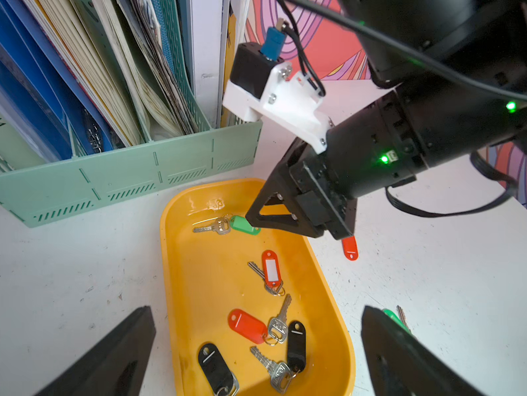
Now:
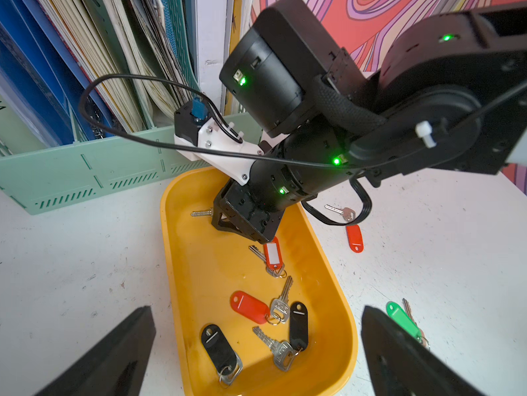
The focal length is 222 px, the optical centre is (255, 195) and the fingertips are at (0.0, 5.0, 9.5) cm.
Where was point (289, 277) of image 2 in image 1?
[287, 295]
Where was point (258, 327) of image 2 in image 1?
[255, 347]
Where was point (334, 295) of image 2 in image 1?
[330, 312]
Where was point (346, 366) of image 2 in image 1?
[344, 389]
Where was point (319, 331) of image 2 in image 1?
[317, 352]
